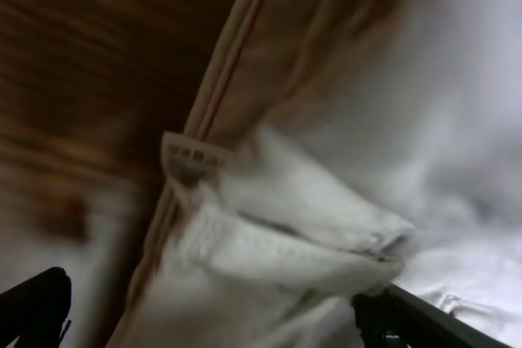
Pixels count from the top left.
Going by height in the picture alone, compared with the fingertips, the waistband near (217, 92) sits higher.
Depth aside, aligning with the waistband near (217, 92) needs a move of 1 millimeter right and 52 millimeters up.
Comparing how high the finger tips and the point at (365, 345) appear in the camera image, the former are higher.
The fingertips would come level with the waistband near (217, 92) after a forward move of 29 millimeters.
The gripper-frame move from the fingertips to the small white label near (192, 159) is 6 millimeters left, 32 millimeters up and 21 millimeters forward.
